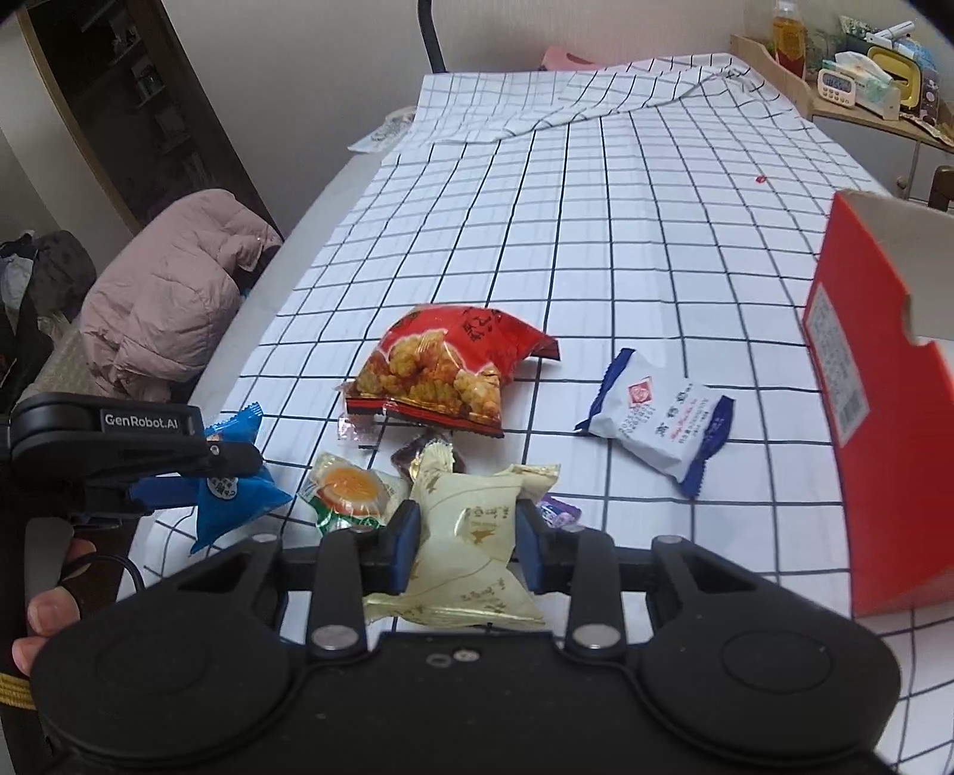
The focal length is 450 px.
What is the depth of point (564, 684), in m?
0.048
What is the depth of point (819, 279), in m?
0.206
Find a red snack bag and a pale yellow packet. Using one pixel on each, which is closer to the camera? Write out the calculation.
Red snack bag: pixel (442, 364), depth ~ 22.3 cm
Pale yellow packet: pixel (462, 582), depth ~ 12.9 cm
Comparison: 12.9 < 22.3
Answer: pale yellow packet
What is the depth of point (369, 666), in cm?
5.1
